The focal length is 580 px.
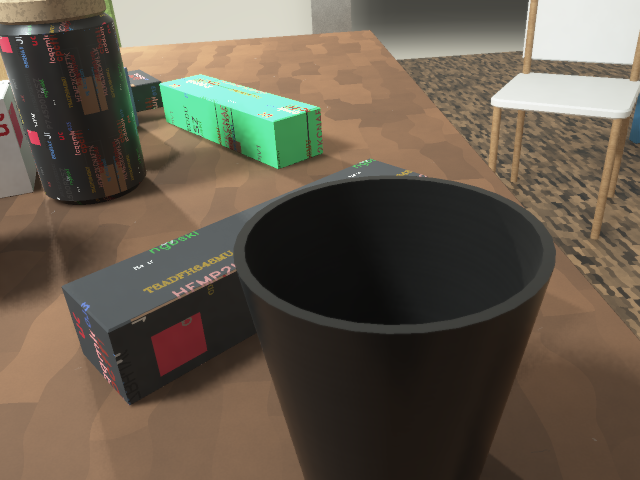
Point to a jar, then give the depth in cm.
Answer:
[72,98], 36.7 cm

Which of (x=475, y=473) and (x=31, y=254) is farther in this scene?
(x=31, y=254)

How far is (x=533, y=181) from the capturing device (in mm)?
2472

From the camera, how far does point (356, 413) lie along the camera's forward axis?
13.9 cm

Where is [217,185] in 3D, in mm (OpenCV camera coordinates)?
(-76, -40, 425)

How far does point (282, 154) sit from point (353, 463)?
0.317 metres

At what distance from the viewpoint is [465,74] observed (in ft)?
13.662

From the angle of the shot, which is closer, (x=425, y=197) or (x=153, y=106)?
(x=425, y=197)

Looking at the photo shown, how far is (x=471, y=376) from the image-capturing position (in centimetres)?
13.3

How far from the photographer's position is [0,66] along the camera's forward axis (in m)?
2.393

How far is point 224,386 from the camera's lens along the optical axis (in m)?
0.238

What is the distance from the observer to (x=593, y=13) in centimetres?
205.7

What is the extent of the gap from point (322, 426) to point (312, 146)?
0.333 meters

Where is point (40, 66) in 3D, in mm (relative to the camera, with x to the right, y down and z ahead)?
(-172, -107, 355)

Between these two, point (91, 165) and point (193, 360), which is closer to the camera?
point (193, 360)

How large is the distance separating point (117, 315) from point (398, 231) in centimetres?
11.2

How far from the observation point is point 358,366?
5.06 inches

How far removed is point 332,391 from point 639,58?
2.308 meters

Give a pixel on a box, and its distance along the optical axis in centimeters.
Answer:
[244,119], 45.6 centimeters
